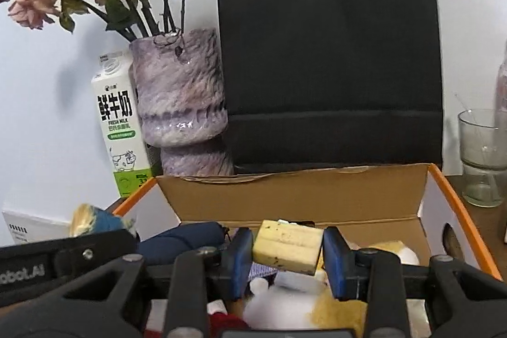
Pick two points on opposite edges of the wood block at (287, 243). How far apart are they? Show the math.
Physical size ≈ 1.9 cm
Endpoints: (283, 270), (291, 223)
Apparent size = √((291 - 283)² + (270 - 223)²) = 48 px
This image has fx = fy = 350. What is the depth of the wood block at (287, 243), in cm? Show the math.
Depth = focal length · physical size / apparent size = 350 · 1.9 / 48 = 13.9 cm
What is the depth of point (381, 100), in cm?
36.8
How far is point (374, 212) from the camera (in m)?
0.381
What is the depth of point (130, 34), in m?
0.417
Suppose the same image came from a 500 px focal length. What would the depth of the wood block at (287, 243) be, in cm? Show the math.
Depth = focal length · physical size / apparent size = 500 · 1.9 / 48 = 19.8 cm
